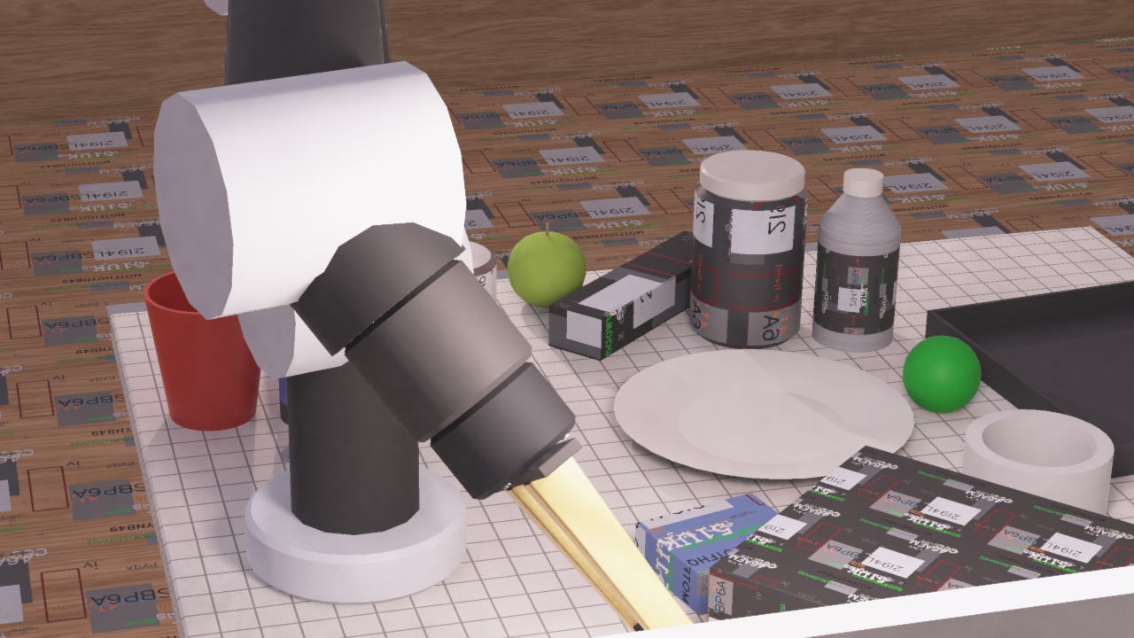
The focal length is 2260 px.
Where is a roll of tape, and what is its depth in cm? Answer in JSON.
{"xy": [1044, 449], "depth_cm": 154.7}
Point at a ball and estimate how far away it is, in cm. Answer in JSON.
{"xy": [942, 374], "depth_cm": 162.0}
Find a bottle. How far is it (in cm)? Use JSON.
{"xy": [857, 268], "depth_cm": 172.3}
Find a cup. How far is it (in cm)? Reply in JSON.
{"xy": [200, 361], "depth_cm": 157.6}
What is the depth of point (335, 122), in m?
1.036
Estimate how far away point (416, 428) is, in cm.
106.2
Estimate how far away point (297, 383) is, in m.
1.372
